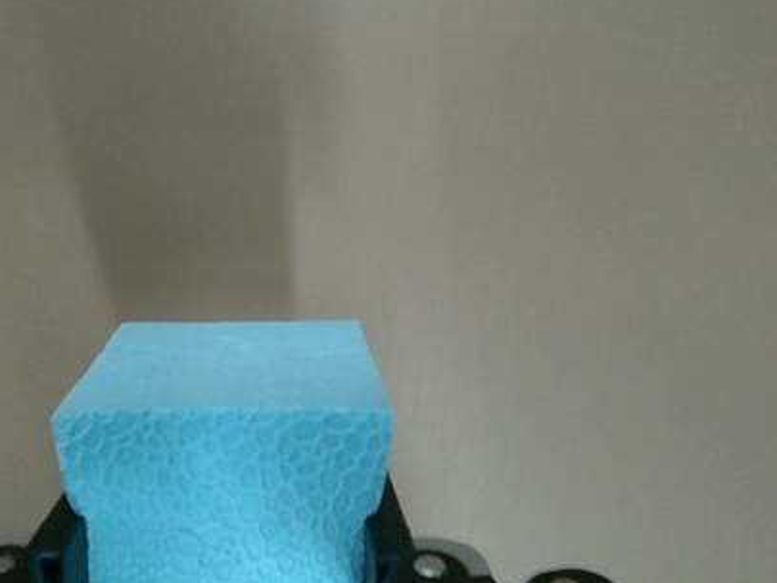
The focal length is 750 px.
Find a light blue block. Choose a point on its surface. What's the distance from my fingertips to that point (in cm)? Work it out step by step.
Where the fingertips would meet: pixel (233, 526), depth ≈ 16.4 cm
Light blue block: pixel (225, 447), depth ≈ 13.1 cm
Forward = object depth − fingertip depth = 13.1 − 16.4 = -3.3 cm
Right of the fingertips ≈ 0.1 cm
Down from the fingertips ≈ -2.7 cm
Total distance = √(forward² + right² + down²) = √((-3.3)² + 0.1² + (-2.7)²) = 4.3 cm
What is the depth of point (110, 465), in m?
0.132
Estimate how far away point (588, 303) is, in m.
0.262
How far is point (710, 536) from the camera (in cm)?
27.7
